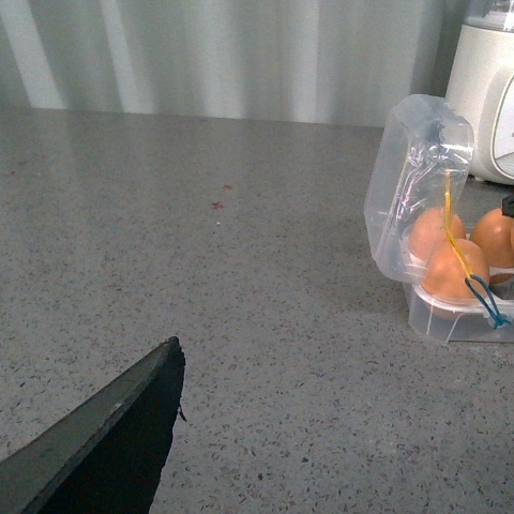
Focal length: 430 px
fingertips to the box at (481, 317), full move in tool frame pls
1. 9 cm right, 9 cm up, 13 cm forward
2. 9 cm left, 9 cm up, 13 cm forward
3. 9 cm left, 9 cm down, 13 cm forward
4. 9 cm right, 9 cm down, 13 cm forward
4
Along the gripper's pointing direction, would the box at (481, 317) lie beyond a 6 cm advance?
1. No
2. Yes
2
